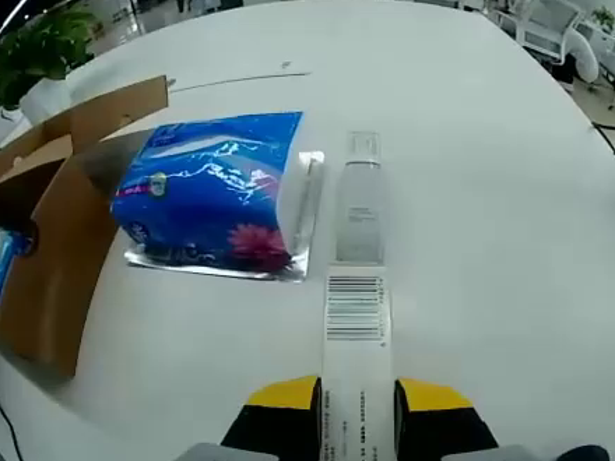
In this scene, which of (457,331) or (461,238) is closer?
(457,331)

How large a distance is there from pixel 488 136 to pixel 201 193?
0.28 m

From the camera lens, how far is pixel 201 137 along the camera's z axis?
193 mm

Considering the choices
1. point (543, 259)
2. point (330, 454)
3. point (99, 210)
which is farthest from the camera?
point (99, 210)

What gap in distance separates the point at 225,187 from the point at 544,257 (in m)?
0.23

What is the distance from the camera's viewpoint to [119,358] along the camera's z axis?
0.565ft

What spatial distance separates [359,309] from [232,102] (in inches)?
12.11

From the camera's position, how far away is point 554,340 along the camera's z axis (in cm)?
13.9

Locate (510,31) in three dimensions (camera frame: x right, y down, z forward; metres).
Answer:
(1.496, -1.624, 1.495)

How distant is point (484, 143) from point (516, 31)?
2283 millimetres

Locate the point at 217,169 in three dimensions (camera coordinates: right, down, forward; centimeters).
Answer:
(-5.4, -3.6, 16.8)

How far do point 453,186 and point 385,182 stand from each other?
0.06 meters

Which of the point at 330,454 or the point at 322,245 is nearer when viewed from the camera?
the point at 330,454

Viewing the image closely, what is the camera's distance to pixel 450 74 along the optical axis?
0.34 meters

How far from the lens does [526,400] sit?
0.401ft

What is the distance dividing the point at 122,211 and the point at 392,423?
205 millimetres

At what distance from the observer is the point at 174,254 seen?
206 mm

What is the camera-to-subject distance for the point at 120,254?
0.22 metres

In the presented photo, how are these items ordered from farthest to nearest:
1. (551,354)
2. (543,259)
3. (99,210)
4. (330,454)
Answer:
(99,210) > (543,259) > (551,354) > (330,454)

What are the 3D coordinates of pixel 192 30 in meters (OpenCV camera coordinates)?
(-0.351, -0.571, 0.654)

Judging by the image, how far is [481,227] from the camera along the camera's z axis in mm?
197

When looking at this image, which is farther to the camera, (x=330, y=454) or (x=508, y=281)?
(x=508, y=281)

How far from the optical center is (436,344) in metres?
0.15
